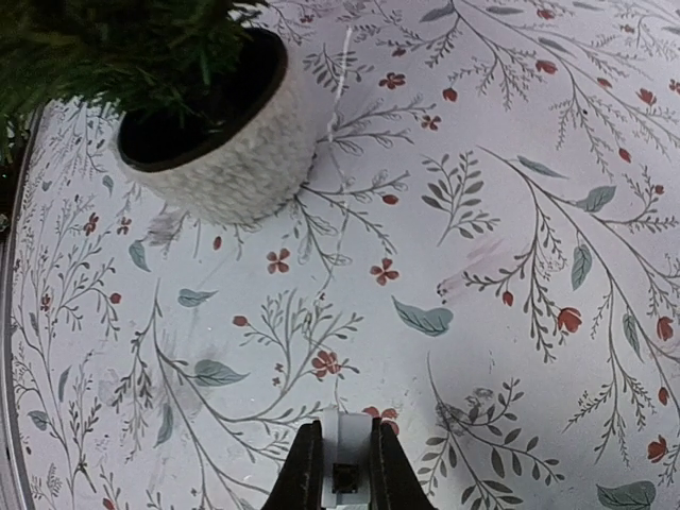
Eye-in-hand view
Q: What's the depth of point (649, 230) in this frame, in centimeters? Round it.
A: In this image, the depth of point (649, 230) is roughly 14 centimeters.
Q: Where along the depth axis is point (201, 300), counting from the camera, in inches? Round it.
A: The estimated depth of point (201, 300) from the camera is 7 inches.
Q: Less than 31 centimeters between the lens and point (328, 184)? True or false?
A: True
